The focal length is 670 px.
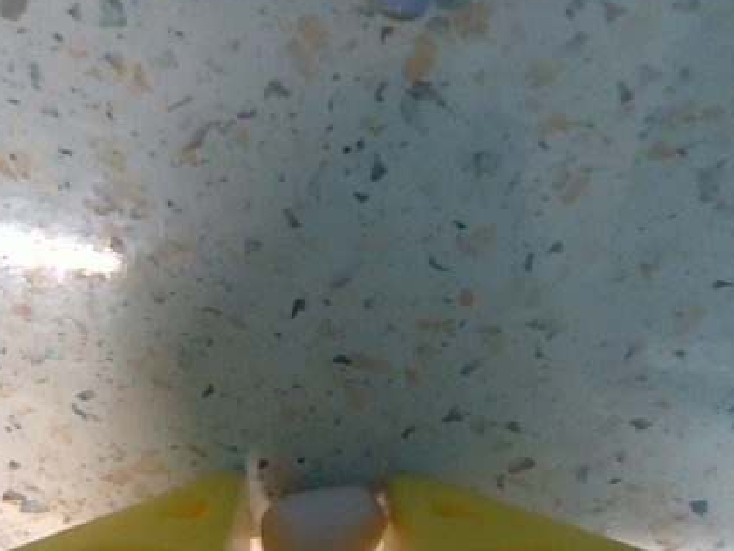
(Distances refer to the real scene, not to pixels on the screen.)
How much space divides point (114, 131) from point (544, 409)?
61 mm

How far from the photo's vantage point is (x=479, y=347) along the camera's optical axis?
0.269 ft

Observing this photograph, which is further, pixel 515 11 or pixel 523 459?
pixel 523 459

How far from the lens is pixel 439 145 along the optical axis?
7.0 cm

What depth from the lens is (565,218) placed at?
7.5 centimetres

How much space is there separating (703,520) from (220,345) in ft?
0.229

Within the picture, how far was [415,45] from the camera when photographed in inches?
2.59

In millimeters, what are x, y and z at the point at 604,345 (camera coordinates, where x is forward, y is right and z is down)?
(82, 28, 8)

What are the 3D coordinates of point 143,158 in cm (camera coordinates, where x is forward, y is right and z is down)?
(6.9, -2.4, -1.2)

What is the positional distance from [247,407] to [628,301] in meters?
0.047

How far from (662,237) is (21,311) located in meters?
0.074

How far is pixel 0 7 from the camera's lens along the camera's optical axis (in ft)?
0.203

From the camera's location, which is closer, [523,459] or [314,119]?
[314,119]

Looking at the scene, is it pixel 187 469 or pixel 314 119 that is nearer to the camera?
pixel 314 119

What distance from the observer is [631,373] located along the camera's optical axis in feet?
0.277

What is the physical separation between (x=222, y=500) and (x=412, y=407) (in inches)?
1.02

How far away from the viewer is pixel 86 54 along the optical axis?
6.4 cm

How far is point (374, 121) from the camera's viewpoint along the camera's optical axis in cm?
6.9

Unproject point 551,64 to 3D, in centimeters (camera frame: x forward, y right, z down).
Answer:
(6.7, 1.8, -2.1)

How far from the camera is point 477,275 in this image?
0.077 m
